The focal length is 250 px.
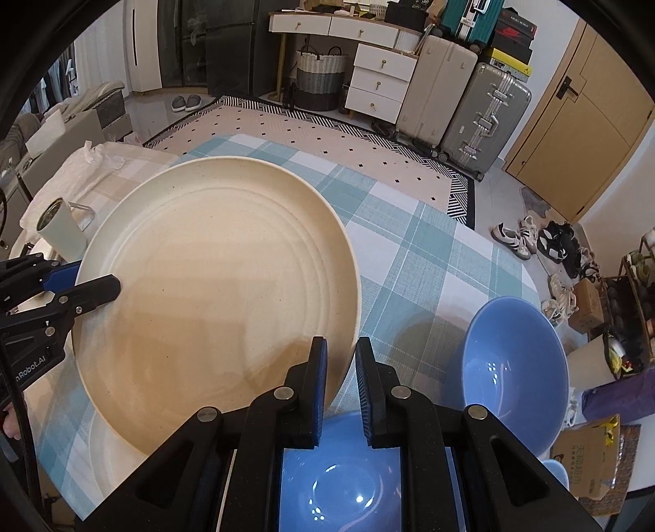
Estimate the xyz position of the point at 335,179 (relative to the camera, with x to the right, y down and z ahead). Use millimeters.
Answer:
(-7, -172, 392)

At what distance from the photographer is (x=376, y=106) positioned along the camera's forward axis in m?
1.386

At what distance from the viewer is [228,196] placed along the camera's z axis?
176 mm

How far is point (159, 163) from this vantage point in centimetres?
49.5

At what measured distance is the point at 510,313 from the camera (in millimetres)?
231

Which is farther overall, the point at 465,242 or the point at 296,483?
the point at 465,242

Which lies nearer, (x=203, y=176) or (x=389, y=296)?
(x=203, y=176)

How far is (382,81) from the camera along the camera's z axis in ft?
3.977

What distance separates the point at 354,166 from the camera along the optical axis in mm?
1252

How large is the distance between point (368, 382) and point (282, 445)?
3.6 cm

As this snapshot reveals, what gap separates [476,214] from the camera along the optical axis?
1.261 m

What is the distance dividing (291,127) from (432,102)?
3.058ft

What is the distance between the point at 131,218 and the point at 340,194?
11.80 inches

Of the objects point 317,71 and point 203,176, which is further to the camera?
point 317,71

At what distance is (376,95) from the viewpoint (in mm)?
1319

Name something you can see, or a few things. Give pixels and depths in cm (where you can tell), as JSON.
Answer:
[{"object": "teal-and-white checked cloth", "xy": [414, 262], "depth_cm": 33.8}, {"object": "pale cup", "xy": [61, 231]}]

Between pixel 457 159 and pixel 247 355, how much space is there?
1.774 m

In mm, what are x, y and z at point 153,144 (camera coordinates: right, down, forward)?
(-1276, -951, 1165)
